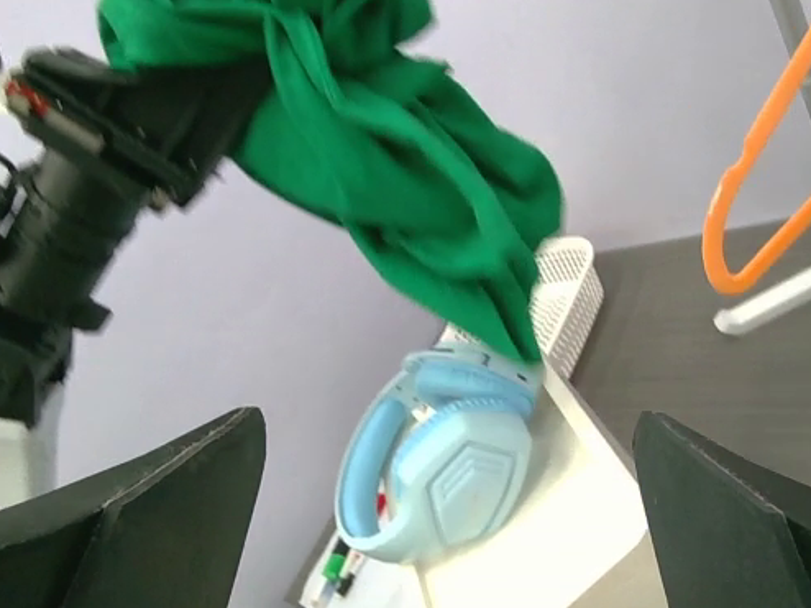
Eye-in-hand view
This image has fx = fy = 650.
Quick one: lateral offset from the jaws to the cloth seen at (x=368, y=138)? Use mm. Left by 44 mm
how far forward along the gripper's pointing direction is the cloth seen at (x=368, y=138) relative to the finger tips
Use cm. Roughly 21.4 cm
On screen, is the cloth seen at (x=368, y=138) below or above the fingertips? Above
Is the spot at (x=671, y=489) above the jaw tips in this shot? No
